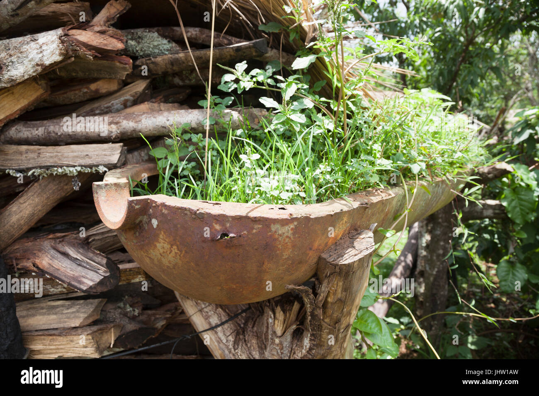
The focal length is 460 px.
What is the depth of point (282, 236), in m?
1.063
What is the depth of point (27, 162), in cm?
142.9
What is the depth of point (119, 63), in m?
1.486
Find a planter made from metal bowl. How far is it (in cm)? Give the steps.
Position in the image: (241, 235)
Opposite edges: (120, 238), (452, 198)
Size in pixels = sqrt((452 - 120)**2 + (238 - 198)**2) = 334 px
Actual size ~ 80.0 cm
Distance from the camera = focal length * actual size / size in pixels = 460 * 80.0 / 334 = 110.2 cm
